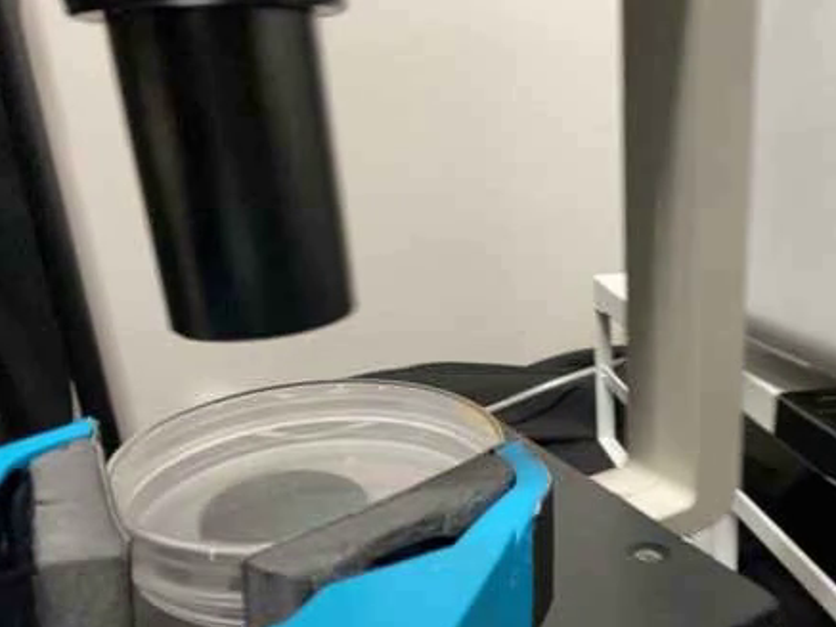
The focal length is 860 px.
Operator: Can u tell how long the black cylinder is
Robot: around 7.1 cm
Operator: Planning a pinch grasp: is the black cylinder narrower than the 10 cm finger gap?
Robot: yes
